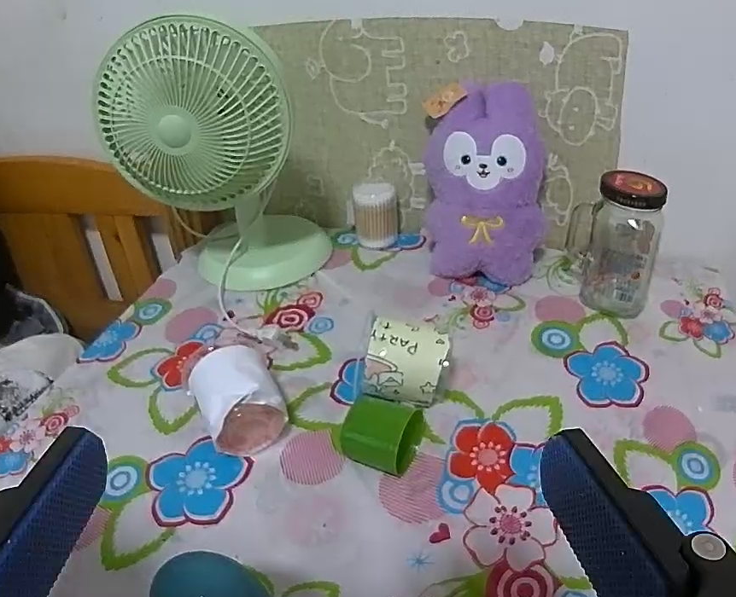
- Euclidean the surface at (68, 395)–the surface at (551, 43): 651 mm
- distance from camera to the table near (711, 383): 429 mm
- range the table near (711, 383) to the surface at (370, 16): 550 mm
- far object the surface at (551, 43) vs the surface at (265, 517): the surface at (551, 43)
- sensor-to-surface at (370, 16) distance: 564 mm
- viewer distance to the surface at (676, 8): 455 mm
- the surface at (440, 430) camera depth: 421 mm
